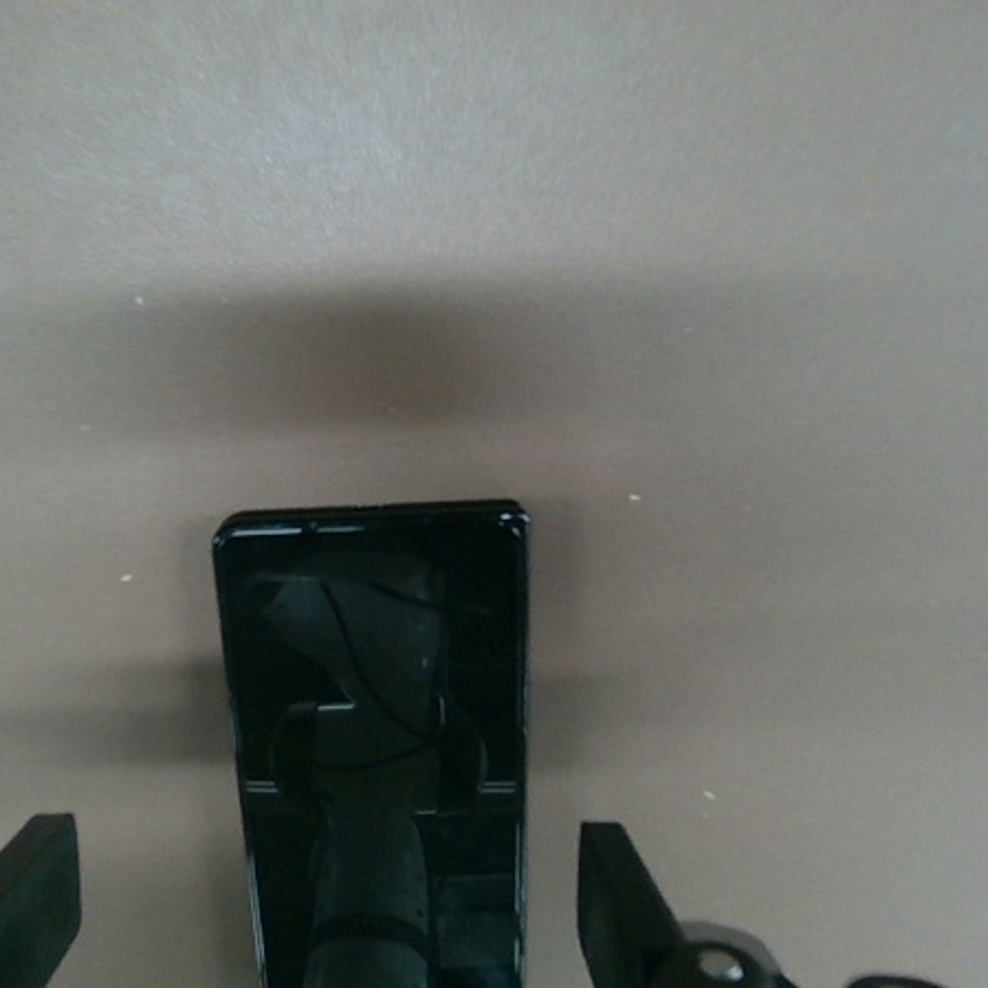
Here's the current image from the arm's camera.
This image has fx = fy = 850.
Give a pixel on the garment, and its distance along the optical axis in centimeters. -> I don't see any garment in this image.
Give a pixel on the phone, and its distance along the optical axis in centimeters. -> <377, 773>, 20.6 cm
